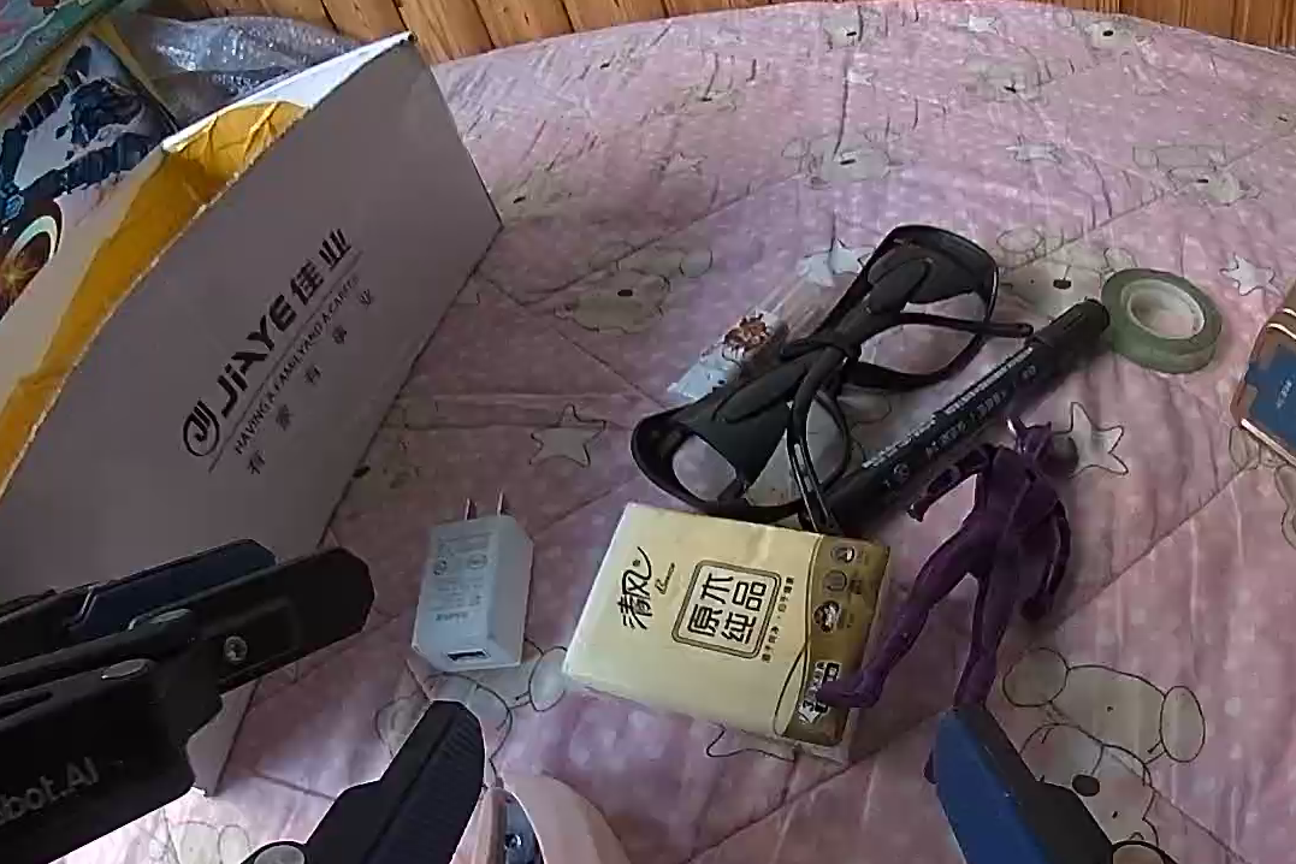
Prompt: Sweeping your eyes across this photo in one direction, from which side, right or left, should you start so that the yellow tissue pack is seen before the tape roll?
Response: left

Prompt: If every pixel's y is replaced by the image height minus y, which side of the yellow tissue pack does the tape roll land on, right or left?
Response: right

